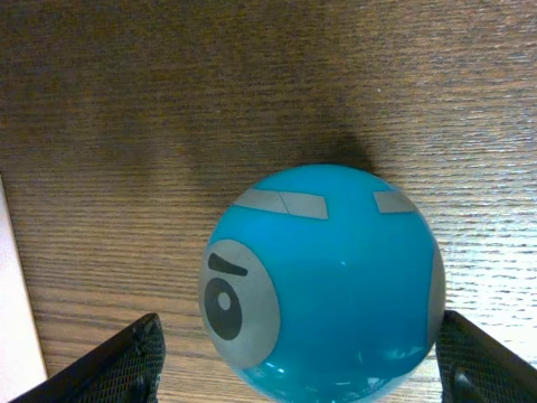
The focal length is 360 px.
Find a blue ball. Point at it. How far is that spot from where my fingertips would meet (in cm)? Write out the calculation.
Where the fingertips would meet: at (289, 333), depth ≈ 9.5 cm
Blue ball: at (321, 278), depth ≈ 7.3 cm
Ahead = object depth - fingertip depth = 7.3 - 9.5 = -2.2 cm
Right of the fingertips ≈ 0.7 cm
Down from the fingertips ≈ -1.9 cm
Total distance = sqrt(ahead^2 + right^2 + down^2) = sqrt((-2.2)^2 + 0.7^2 + (-1.9)^2) = 3.0 cm
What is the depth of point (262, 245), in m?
0.08
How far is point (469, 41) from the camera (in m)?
0.10
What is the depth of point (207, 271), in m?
0.08
